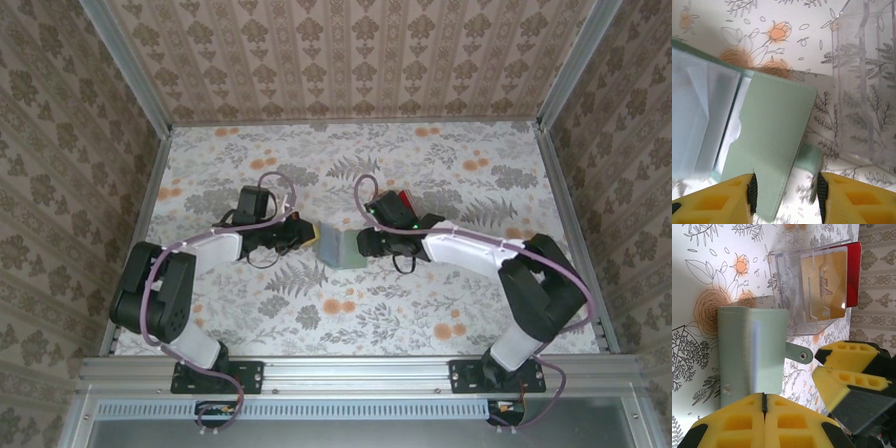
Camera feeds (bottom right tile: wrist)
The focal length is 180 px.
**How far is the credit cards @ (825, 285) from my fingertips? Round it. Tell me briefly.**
The gap between the jaw tips and the credit cards @ (825, 285) is about 19 cm.

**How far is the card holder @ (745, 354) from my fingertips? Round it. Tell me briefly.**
The gap between the jaw tips and the card holder @ (745, 354) is about 6 cm.

